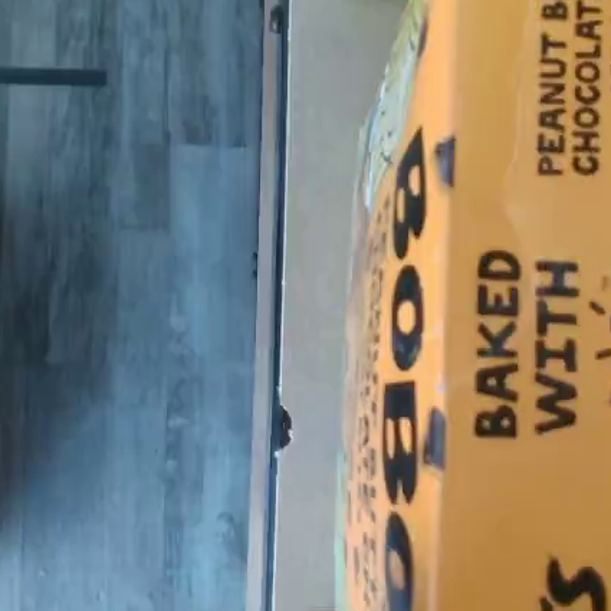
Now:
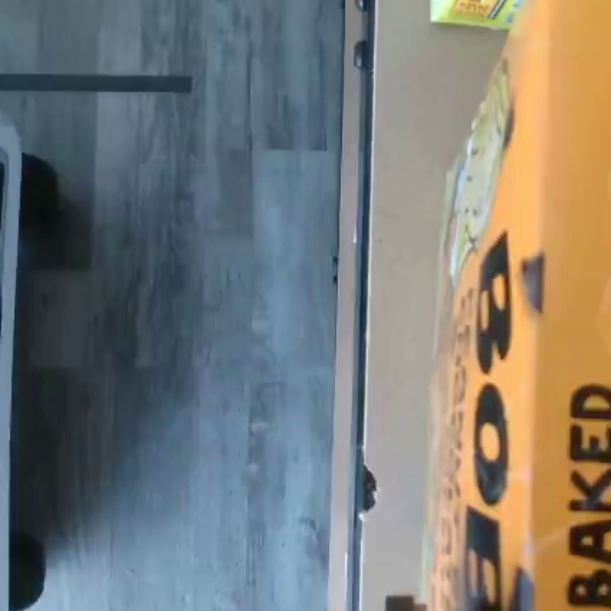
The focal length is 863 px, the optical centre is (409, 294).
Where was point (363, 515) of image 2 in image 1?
[278, 452]
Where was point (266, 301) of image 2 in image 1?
[184, 296]
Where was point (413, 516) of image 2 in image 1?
[326, 449]
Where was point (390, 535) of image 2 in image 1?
[304, 467]
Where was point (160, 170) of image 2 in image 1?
[74, 164]
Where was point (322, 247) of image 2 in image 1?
[241, 243]
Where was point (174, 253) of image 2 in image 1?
[89, 248]
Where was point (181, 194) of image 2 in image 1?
[97, 189]
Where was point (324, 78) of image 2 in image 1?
[243, 75]
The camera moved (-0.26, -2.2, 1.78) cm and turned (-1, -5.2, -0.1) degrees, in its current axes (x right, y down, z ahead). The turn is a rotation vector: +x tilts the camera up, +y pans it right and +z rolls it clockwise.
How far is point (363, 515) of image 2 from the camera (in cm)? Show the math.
In image 1: (278, 452)
Lens distortion: small
Without the rotation = (278, 452) rotated by (1, 5.2, 0.1) degrees = (357, 435)
Parallax in y = 435 - 515 = -80 px
Pixels from centre = 435 - 294 = 141 px
Depth = (focal length · move down - pixels from centre · move ahead) / parallax = (863 · (-2.2) - 141 · 1.78) / (-80) = (-1898.6 - 250.98) / (-80) = -2149.58 / (-80) = 26.9 cm
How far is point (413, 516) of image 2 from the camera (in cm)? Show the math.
In image 1: (326, 449)
Lens distortion: small
Without the rotation = (326, 449) rotated by (1, 5.2, 0.1) degrees = (404, 433)
Parallax in y = 433 - 516 = -83 px
Pixels from centre = 433 - 294 = 139 px
Depth = (focal length · move down - pixels from centre · move ahead) / parallax = (863 · (-2.2) - 139 · 1.78) / (-83) = (-1898.6 - 247.42) / (-83) = -2146.02 / (-83) = 25.9 cm
